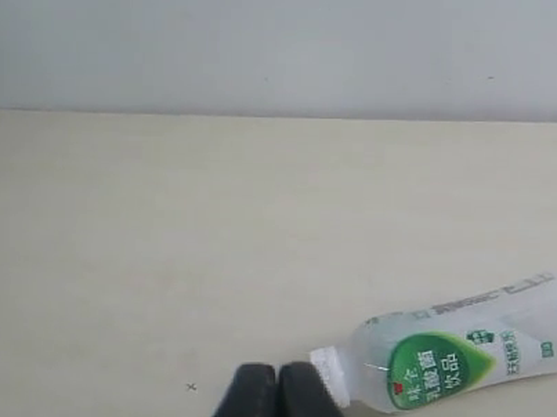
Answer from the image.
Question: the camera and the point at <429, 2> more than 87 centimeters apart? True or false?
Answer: False.

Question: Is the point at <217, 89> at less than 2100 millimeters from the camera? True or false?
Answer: True.

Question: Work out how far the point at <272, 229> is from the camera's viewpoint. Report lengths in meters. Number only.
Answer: 0.653

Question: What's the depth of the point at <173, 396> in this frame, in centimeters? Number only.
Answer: 51.6

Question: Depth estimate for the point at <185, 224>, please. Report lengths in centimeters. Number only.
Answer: 68.9

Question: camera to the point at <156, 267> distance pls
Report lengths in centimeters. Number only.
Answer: 64.3

